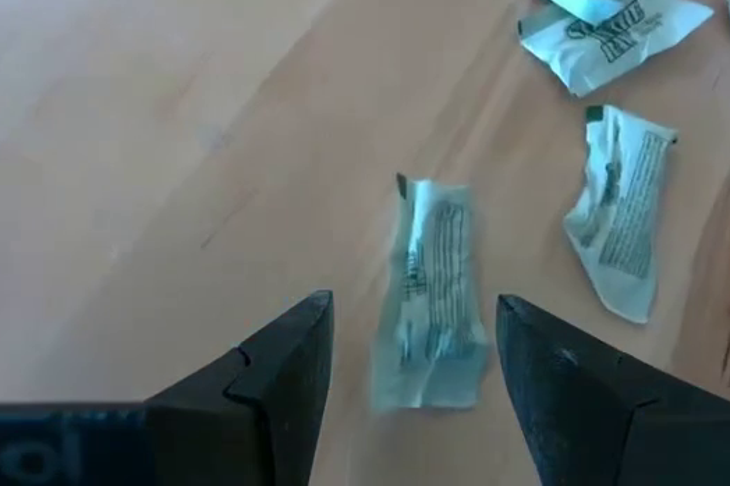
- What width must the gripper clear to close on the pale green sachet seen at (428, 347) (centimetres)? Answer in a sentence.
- To fit around the pale green sachet seen at (428, 347), the fingers should spread 2.4 cm.
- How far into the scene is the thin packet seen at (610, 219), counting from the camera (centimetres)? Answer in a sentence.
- In camera coordinates, the thin packet seen at (610, 219) has a depth of 12.9 cm.
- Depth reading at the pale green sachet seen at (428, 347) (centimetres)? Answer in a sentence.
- The camera sees the pale green sachet seen at (428, 347) at a depth of 11.4 cm.
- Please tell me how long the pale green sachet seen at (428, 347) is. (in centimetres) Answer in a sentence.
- Along its longest axis, the pale green sachet seen at (428, 347) measures 5.7 cm.
